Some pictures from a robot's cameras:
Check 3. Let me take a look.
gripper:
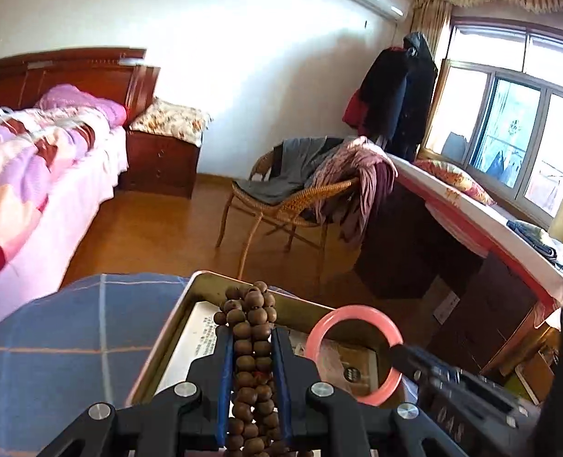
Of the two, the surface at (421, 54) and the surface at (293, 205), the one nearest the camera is the surface at (293, 205).
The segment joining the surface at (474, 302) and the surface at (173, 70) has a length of 7.8 feet.
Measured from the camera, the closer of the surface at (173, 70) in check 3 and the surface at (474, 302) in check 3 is the surface at (474, 302) in check 3.
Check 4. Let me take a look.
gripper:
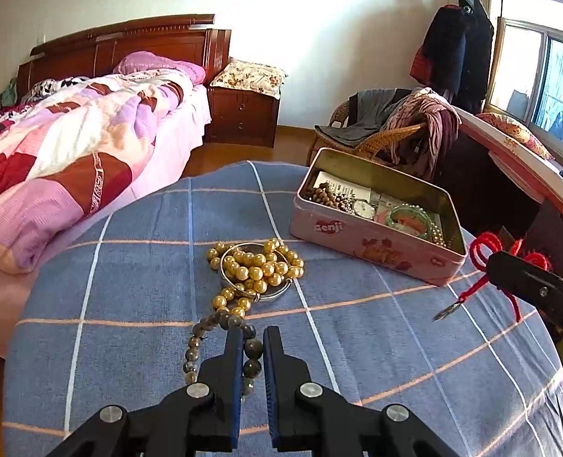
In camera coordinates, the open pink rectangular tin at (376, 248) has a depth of 0.9 feet.
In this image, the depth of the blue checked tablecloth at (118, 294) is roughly 0.6 feet.
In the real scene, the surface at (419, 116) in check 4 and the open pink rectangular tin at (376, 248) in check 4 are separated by 3.3 feet, point to point.
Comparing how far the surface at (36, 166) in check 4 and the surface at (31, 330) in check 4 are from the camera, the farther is the surface at (36, 166) in check 4.
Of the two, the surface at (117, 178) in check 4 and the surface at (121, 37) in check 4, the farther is the surface at (121, 37) in check 4.
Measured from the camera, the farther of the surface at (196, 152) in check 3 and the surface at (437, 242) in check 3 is the surface at (196, 152) in check 3.
